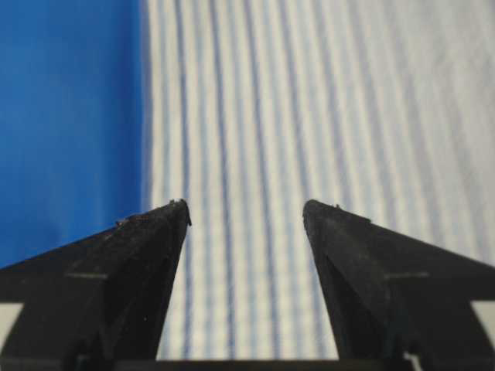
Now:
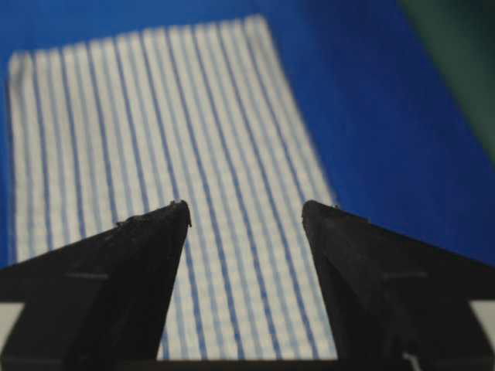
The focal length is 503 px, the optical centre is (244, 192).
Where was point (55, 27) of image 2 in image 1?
out of view
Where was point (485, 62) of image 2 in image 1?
out of view
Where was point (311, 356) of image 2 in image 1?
hidden
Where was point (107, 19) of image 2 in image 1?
out of view
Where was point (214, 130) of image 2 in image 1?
[386, 42]
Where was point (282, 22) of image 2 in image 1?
out of view
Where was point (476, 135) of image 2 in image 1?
out of view
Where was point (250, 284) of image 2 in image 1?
hidden
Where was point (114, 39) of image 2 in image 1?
out of view
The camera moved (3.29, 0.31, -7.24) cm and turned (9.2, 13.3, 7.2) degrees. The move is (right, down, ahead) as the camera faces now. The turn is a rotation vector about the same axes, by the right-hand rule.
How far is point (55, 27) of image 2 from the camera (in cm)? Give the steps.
In image 1: out of view, so can't triangulate
Depth by eye ≈ 52.8 cm
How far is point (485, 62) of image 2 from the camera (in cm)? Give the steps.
In image 1: out of view, so can't triangulate
Depth by eye ≈ 49.2 cm
